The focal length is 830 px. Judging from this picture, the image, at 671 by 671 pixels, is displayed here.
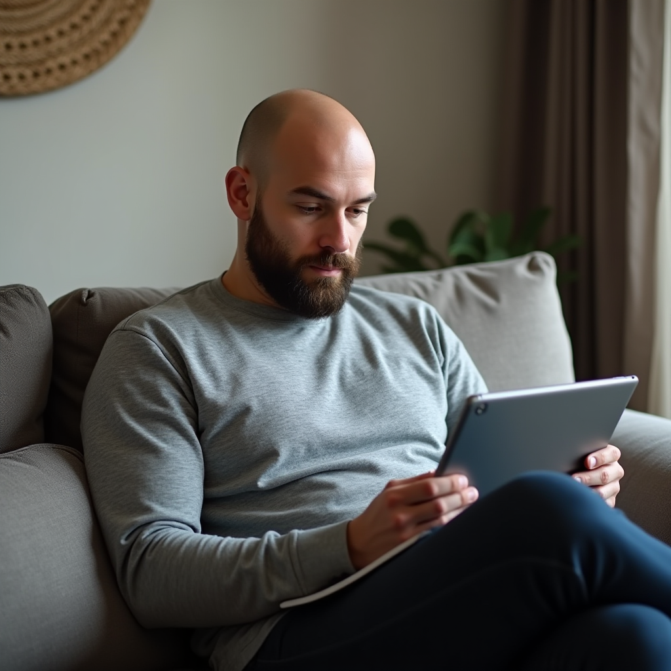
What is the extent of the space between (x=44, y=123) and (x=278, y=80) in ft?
2.15

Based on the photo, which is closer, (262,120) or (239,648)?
(239,648)

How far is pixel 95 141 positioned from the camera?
82.1 inches

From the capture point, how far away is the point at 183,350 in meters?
1.22

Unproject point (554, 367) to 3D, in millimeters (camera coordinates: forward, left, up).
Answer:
(1729, -455, -66)

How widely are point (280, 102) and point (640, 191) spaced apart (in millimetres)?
1285

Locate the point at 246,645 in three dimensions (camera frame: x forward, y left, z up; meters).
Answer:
(1.06, 0.11, -0.39)

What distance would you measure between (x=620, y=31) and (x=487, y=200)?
0.67m

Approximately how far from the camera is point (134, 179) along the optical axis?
2143 mm

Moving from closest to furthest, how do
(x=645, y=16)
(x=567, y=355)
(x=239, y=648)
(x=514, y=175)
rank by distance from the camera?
(x=239, y=648) < (x=567, y=355) < (x=645, y=16) < (x=514, y=175)

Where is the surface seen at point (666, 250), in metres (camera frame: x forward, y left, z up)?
(2.25, -0.89, 0.23)

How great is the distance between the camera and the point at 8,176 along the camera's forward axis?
78.4 inches

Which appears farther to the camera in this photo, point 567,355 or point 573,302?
point 573,302

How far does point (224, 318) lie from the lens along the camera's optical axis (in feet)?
4.33

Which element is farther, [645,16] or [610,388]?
[645,16]

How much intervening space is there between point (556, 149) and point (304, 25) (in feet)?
2.79

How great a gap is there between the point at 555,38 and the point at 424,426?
1651mm

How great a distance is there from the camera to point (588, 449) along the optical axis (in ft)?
3.75

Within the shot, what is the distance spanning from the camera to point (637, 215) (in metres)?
2.27

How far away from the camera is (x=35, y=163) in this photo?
202 centimetres

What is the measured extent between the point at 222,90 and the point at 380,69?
1.80 feet

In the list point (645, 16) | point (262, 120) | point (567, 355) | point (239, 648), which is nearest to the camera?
point (239, 648)

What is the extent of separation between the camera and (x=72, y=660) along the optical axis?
1.05 m
